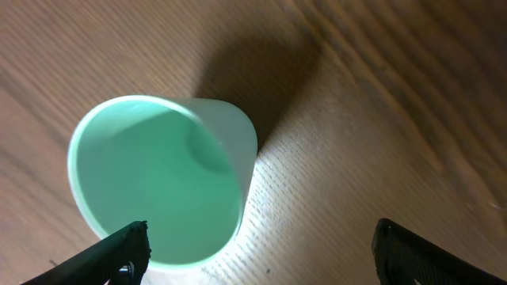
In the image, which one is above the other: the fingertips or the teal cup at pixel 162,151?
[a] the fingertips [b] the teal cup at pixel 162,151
[b] the teal cup at pixel 162,151
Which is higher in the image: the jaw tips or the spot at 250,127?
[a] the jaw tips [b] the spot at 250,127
[b] the spot at 250,127
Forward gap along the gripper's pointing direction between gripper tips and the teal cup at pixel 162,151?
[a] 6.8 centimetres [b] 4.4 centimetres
[a] 6.8 centimetres
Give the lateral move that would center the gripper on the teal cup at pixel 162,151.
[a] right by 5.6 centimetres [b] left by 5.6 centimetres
[b] left by 5.6 centimetres
